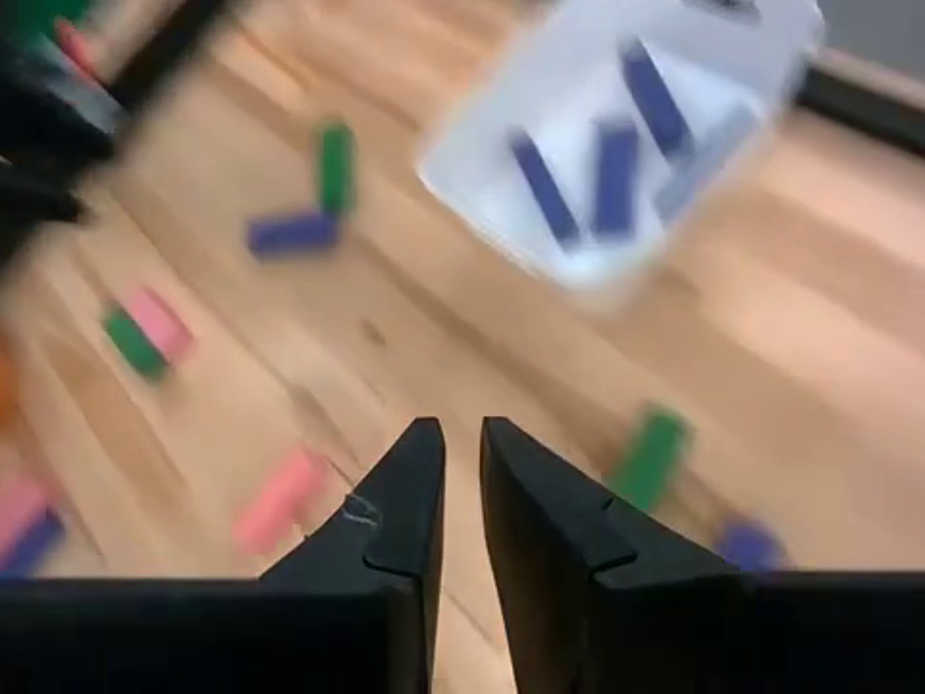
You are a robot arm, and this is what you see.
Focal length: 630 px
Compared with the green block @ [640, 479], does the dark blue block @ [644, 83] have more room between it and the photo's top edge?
no
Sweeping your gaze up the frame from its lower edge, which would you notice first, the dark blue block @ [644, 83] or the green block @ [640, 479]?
the green block
